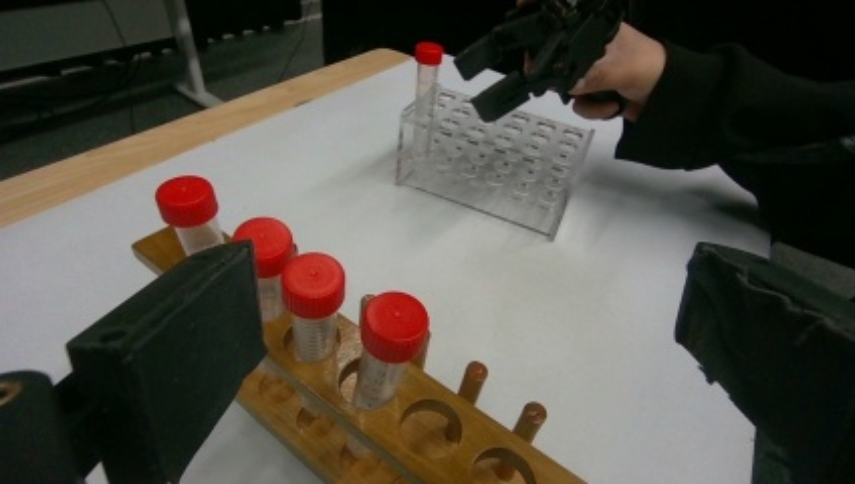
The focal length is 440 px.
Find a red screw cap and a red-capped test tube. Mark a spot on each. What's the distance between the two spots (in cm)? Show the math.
Red screw cap: pixel (394, 327), depth ≈ 13.3 cm
Red-capped test tube: pixel (186, 196), depth ≈ 16.8 cm
Offset across the image ≈ 9.3 cm
Depth offset = 16.8 - 13.3 = 3.5 cm
Straight-line distance = √(offset across the image² + depth offset²) = √(9.3² + 3.5²) = 9.9 cm
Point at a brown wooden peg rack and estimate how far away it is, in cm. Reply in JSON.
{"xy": [434, 440], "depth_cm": 22.6}
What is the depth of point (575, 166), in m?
0.338
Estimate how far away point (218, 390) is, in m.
0.075
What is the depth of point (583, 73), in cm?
32.2
